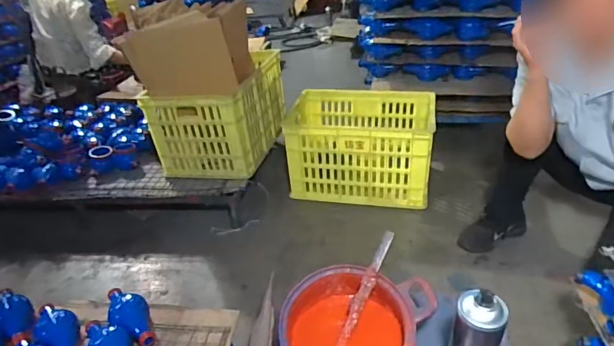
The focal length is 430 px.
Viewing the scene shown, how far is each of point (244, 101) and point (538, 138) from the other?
87.6 cm

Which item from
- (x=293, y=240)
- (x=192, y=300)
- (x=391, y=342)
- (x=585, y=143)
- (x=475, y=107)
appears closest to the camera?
(x=391, y=342)

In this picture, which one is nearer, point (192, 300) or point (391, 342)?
point (391, 342)

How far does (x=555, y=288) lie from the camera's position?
44.76 inches

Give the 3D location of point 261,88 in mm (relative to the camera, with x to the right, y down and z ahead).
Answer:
(-168, -311, 1578)

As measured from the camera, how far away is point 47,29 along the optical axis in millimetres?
2441

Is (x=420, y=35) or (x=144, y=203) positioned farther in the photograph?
(x=420, y=35)

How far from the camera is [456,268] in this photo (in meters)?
1.254

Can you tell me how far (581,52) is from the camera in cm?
95.2

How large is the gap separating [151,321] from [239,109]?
693 mm

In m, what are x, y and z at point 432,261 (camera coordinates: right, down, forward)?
(0.378, 0.265, 1.283)

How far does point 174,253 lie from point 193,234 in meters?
0.087

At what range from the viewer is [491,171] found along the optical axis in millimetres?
1687

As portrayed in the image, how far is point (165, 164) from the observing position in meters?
1.545

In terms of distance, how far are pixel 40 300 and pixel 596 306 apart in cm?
141.6

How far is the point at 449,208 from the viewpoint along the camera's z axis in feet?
5.021

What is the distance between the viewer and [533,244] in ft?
4.239

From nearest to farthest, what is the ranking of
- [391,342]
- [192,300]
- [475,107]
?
1. [391,342]
2. [192,300]
3. [475,107]

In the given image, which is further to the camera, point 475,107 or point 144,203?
point 475,107

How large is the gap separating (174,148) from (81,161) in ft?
1.281

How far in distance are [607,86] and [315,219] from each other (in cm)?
92.3

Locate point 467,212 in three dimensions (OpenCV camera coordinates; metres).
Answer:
(0.566, 0.138, 1.507)

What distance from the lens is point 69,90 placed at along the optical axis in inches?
99.51
